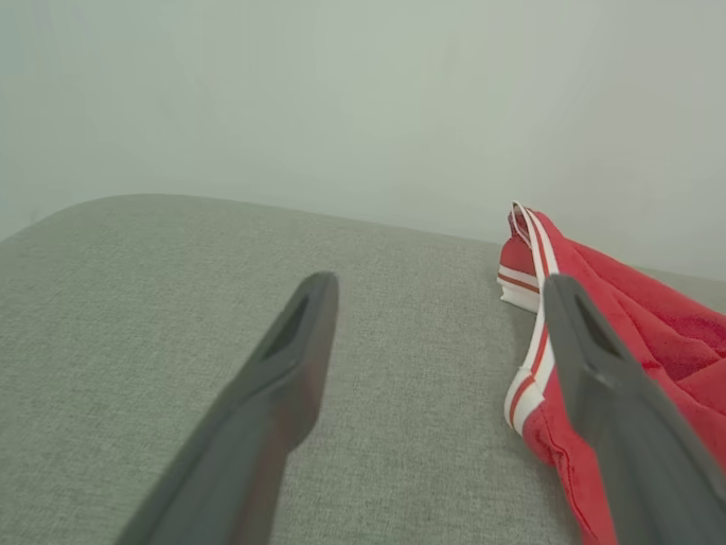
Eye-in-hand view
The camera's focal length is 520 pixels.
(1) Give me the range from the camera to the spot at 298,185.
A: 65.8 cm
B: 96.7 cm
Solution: A: 65.8 cm
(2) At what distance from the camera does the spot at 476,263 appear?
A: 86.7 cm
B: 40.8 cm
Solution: B: 40.8 cm
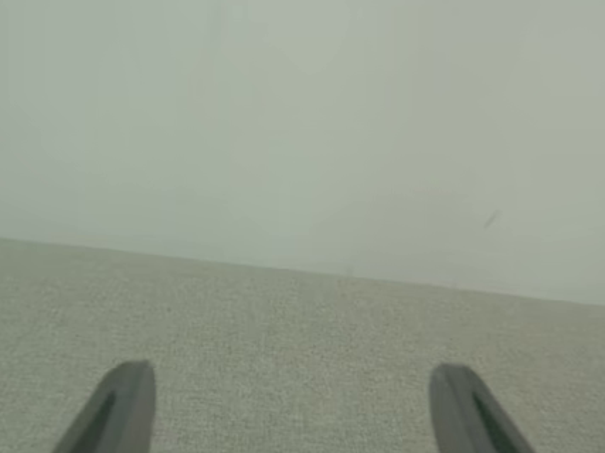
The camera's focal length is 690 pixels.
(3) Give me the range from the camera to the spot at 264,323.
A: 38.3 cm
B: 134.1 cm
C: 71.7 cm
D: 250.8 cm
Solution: A: 38.3 cm
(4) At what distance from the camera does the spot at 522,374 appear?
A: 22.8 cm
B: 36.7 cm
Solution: B: 36.7 cm
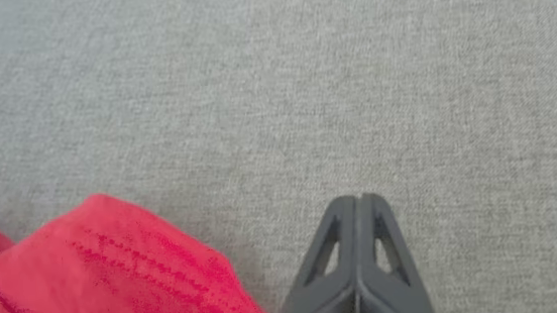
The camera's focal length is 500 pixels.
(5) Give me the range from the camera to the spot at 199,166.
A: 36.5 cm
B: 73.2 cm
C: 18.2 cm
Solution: C: 18.2 cm
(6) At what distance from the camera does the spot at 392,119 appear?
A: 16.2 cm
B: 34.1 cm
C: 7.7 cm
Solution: A: 16.2 cm
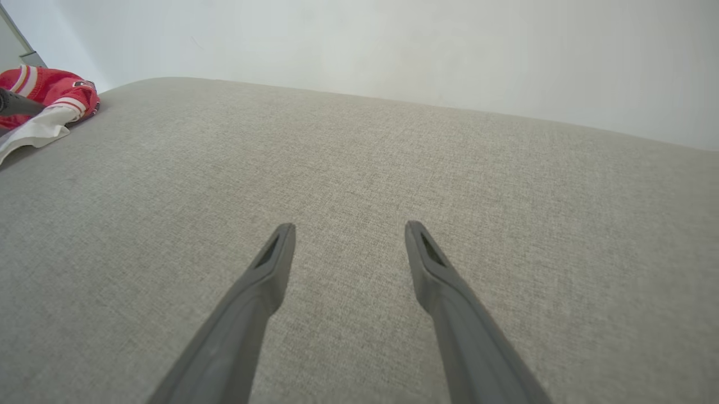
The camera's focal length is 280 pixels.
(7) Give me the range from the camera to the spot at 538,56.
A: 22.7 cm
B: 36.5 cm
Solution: B: 36.5 cm
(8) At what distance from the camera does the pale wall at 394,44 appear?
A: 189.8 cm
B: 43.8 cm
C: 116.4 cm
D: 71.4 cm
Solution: B: 43.8 cm
